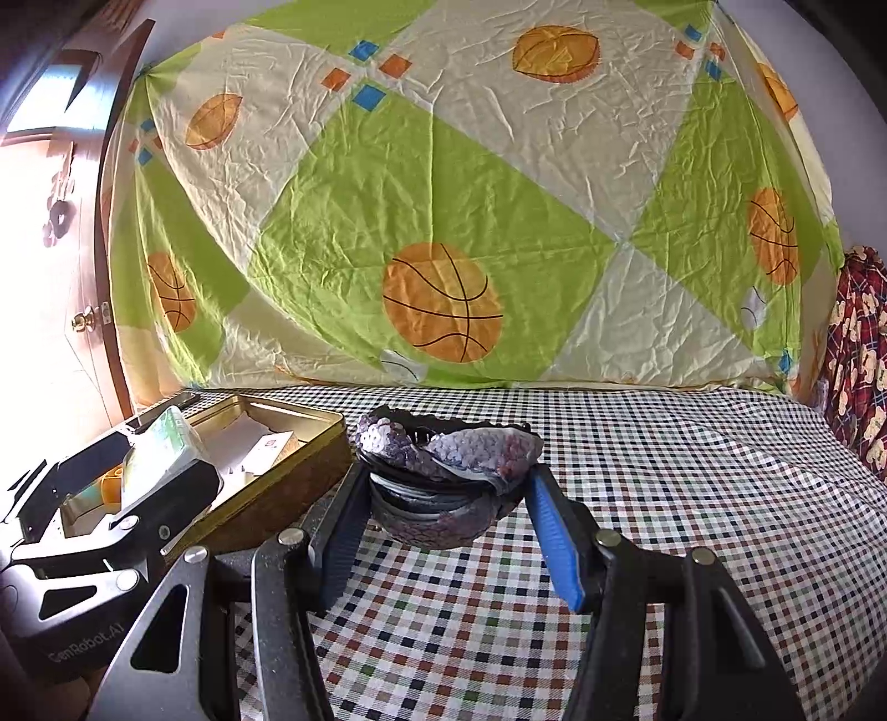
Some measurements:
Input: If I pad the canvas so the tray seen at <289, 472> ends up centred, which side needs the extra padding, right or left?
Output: left
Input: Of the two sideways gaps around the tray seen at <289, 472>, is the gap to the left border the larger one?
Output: no
